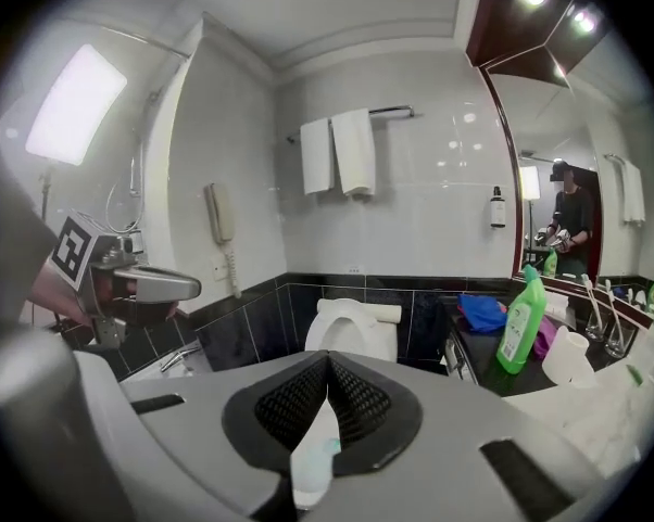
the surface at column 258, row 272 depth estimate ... 29 in
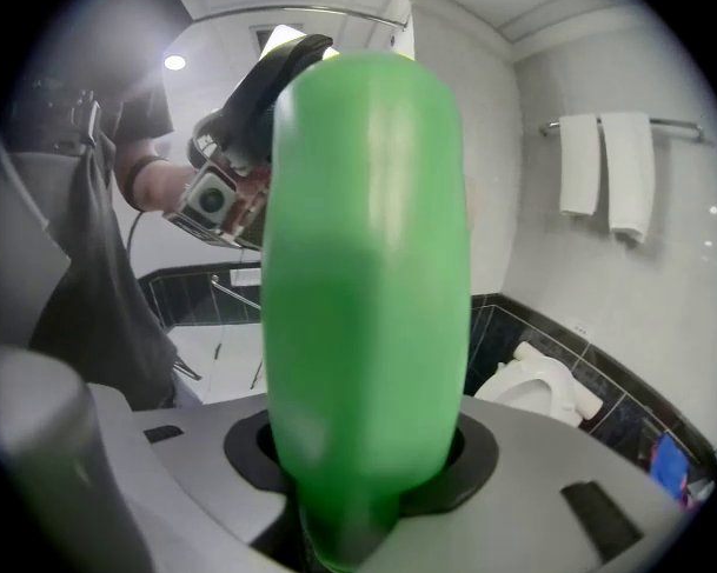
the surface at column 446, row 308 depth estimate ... 2 in
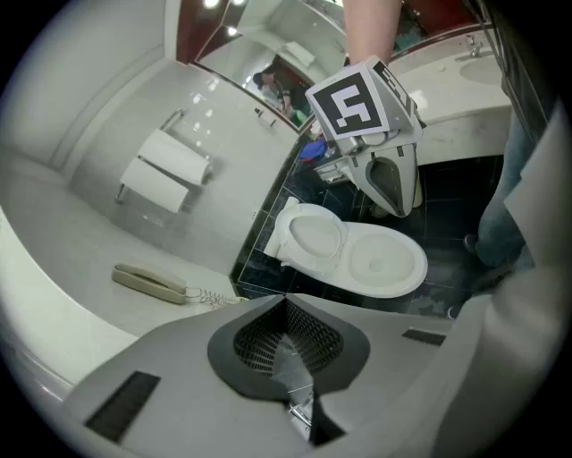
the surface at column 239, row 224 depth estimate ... 31 in
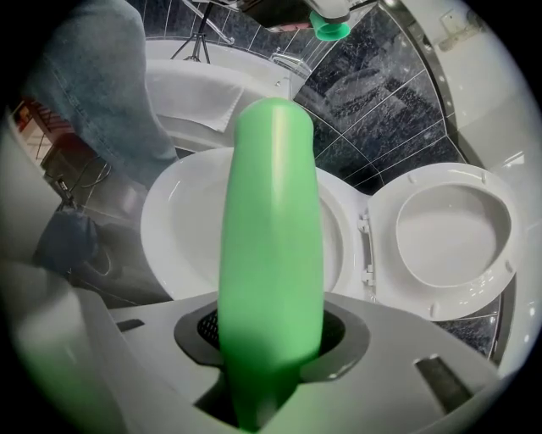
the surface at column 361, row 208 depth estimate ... 14 in
